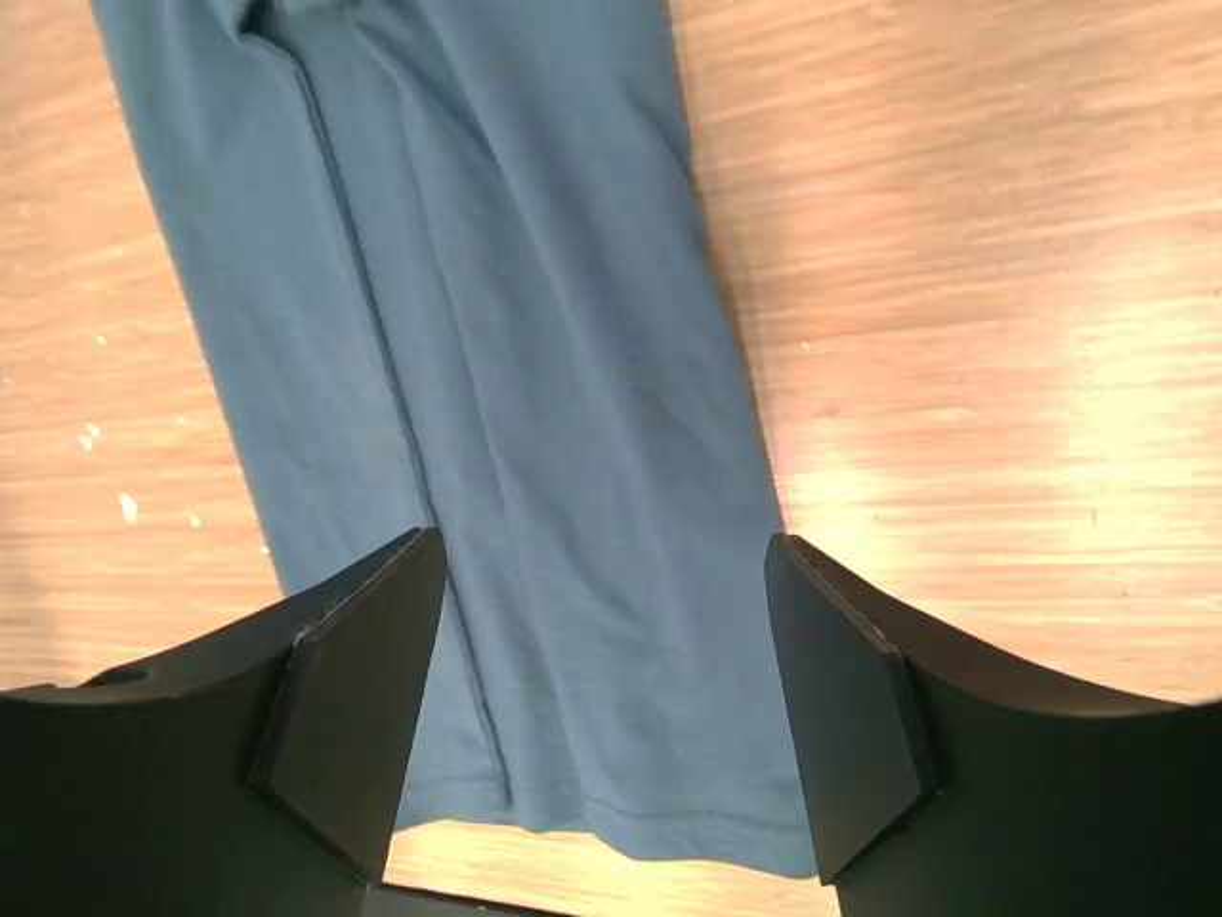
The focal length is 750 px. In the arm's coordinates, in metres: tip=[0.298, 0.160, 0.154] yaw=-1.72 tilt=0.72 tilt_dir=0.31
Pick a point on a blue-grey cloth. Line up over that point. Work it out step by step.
Blue-grey cloth: at (430, 220)
Spot straight below the gripper: (738, 426)
Offset right in the picture ≈ -0.122 m
Offset up in the picture ≈ 0.073 m
Picture right, in the arm's axes = (cos(yaw), sin(yaw)) = (cos(-1.72), sin(-1.72)) = (-0.149, -0.989)
Picture up, in the arm's axes = (-sin(yaw), cos(yaw)) = (0.989, -0.149)
Move = offset right × picture right + offset up × picture up = -0.122 × (-0.149, -0.989) + 0.073 × (0.989, -0.149) = (0.090, 0.110) m
Goal = tip + move = (0.298, 0.160) + (0.090, 0.110) = (0.388, 0.270) m
Distance to move = √(0.090² + 0.110²) = 0.142 m
Lined up before moving (within 0.02 m)? 0.142 ≥ 0.02, so no
